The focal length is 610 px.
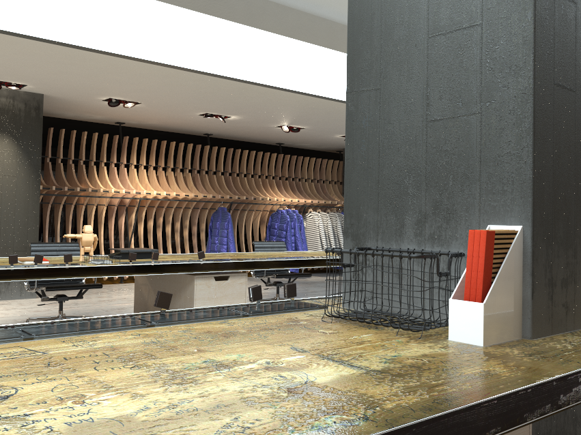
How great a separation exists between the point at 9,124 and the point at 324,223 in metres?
6.36

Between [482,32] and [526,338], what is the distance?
1.10 meters

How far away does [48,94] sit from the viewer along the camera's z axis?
8.20 meters

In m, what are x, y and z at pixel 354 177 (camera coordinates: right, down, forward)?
(0.28, -0.18, 2.68)

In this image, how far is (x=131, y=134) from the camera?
42.6ft

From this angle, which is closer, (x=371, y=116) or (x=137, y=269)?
(x=371, y=116)

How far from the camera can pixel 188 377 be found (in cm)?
147

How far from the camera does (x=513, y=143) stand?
2.11 meters

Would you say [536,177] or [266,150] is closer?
[536,177]

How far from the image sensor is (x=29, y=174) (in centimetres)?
808

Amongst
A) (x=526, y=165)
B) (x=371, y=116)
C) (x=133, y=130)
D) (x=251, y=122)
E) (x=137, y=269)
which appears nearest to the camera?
(x=526, y=165)

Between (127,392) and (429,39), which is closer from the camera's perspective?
(127,392)

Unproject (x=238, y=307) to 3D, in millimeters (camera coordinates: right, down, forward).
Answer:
(-221, 381, 2584)

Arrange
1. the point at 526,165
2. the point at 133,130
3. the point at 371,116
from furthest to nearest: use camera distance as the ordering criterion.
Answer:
the point at 133,130
the point at 371,116
the point at 526,165

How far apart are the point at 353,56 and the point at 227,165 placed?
9285 mm

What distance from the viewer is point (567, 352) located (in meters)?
1.87

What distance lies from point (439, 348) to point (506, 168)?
27.6 inches

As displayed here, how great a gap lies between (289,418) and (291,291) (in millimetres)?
1571

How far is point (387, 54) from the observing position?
8.36 feet

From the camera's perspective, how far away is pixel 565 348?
6.30 feet

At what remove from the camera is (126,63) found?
6432 millimetres

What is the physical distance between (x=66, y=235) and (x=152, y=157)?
235 inches

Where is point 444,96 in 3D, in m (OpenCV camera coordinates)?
(0.59, -0.47, 2.33)
